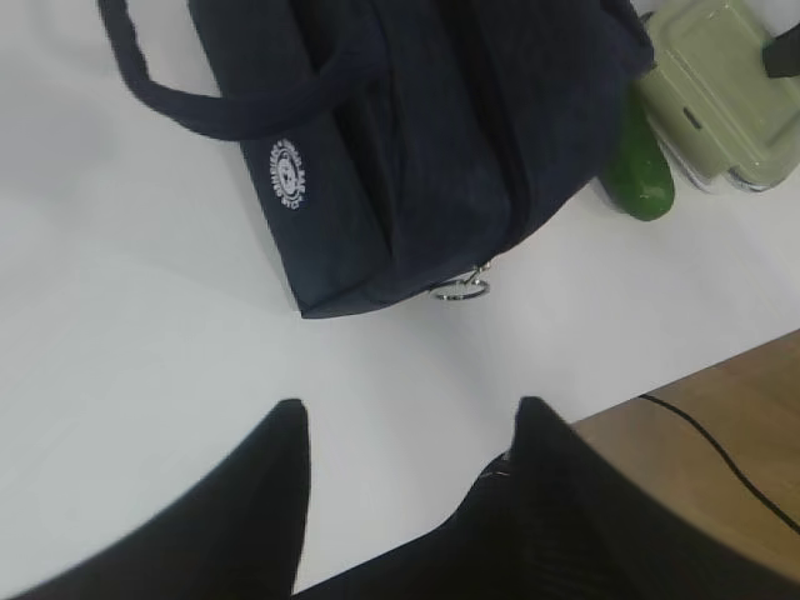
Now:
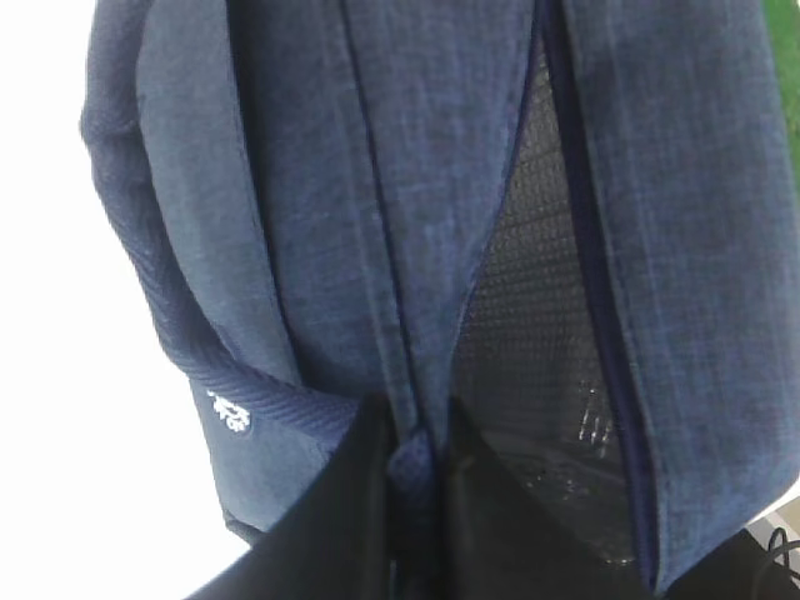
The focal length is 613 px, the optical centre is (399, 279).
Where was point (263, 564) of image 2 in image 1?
on the gripper
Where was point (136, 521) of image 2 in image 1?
[31, 305]
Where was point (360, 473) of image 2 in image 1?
on the gripper
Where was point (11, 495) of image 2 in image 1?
out of view
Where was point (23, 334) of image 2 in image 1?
out of view
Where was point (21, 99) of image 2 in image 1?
out of view
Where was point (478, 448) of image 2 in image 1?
on the gripper
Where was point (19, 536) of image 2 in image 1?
out of view
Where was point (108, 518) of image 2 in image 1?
[5, 295]
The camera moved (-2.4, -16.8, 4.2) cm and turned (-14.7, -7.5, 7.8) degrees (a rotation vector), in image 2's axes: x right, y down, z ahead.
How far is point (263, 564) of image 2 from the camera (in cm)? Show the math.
Same point in image 1: it moves with the camera, so can't triangulate
Estimated depth ≈ 6.7 cm
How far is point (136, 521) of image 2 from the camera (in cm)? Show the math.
Same point in image 1: (31, 305)
Lens distortion: small
Without the rotation = (31, 305) rotated by (14.7, 7.5, -7.8) degrees = (125, 192)
Parallax in y = 192 - 521 = -329 px
Pixels from centre = 192 - 279 = -87 px
Depth = (focal length * move down - pixels from centre * move ahead) / parallax = (613 * (-16.8) - (-87) * 4.2) / (-329) = (-10298.4 - (-365.4)) / (-329) = -9933 / (-329) = 30.2 cm
